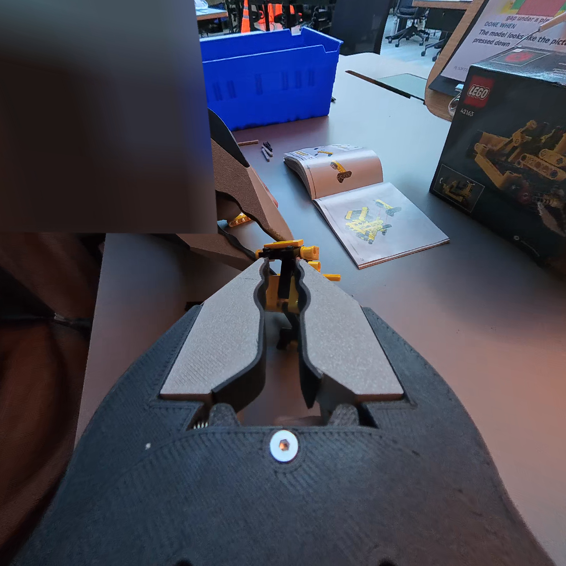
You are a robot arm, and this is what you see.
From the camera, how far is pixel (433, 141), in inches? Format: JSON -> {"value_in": 14.6}
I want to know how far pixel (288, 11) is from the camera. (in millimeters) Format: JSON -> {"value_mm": 3482}
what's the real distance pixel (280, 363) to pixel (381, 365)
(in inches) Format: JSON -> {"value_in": 4.5}
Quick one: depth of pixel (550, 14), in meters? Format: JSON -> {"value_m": 0.220}
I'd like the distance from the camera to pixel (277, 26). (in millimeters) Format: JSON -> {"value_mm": 4278}
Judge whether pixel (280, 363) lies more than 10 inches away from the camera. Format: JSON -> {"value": false}
